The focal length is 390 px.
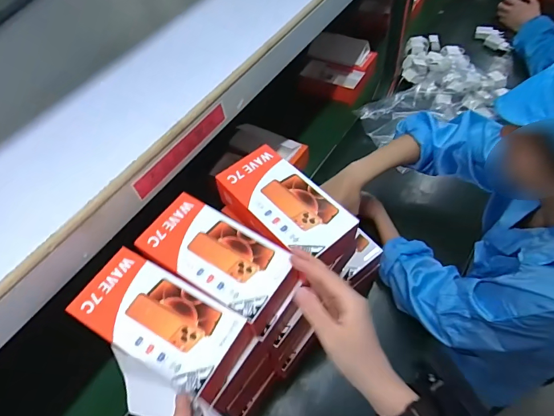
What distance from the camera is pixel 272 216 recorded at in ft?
1.631

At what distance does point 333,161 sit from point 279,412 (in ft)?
2.081

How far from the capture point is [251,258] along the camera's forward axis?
46.2 cm

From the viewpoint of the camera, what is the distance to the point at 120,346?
0.407m

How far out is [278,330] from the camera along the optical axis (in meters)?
0.526

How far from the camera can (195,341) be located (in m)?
0.408

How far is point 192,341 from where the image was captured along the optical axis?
40.8cm

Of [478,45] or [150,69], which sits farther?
[478,45]

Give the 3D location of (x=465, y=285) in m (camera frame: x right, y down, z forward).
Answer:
(0.318, 0.130, 0.659)

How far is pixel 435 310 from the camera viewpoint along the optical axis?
0.668 meters

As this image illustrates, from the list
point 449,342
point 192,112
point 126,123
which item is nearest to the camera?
point 192,112

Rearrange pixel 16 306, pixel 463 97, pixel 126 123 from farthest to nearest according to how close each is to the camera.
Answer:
1. pixel 463 97
2. pixel 126 123
3. pixel 16 306

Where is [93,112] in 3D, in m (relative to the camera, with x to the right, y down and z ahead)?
(-0.261, -0.136, 0.559)

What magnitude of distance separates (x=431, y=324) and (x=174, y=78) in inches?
23.01

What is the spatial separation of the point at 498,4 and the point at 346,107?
0.770 meters

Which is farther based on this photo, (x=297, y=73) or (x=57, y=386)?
(x=297, y=73)

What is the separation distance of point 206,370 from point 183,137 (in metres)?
0.294

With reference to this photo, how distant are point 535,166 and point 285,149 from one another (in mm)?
546

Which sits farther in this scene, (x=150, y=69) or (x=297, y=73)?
(x=297, y=73)

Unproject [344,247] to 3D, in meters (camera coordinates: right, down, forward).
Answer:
(0.089, 0.051, 0.515)

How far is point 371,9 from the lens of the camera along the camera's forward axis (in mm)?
1406

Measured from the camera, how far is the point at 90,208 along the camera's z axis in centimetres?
44.5

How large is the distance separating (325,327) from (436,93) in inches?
36.85
